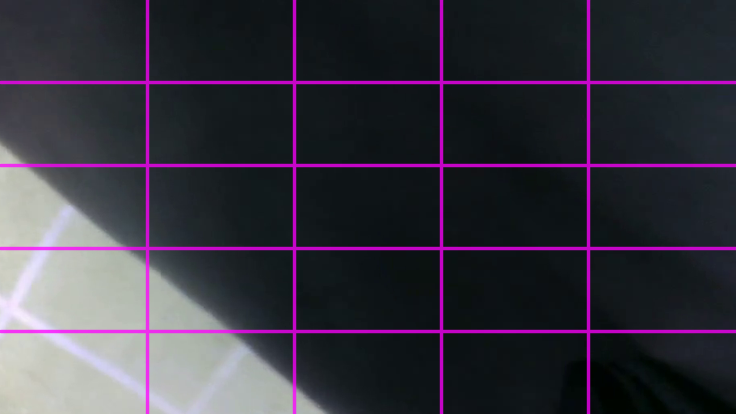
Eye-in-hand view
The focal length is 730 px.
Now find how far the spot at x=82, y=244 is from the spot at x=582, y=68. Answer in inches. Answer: 4.2
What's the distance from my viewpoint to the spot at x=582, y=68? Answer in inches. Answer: 4.7
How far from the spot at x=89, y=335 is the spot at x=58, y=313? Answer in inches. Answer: 0.3
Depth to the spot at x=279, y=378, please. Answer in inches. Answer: 6.4
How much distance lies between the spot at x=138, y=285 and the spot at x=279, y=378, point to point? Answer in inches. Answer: 1.5
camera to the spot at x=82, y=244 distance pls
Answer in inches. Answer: 6.2
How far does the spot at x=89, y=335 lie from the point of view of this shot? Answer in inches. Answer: 6.5
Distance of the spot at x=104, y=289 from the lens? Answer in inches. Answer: 6.3
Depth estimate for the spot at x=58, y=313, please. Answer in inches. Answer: 6.4
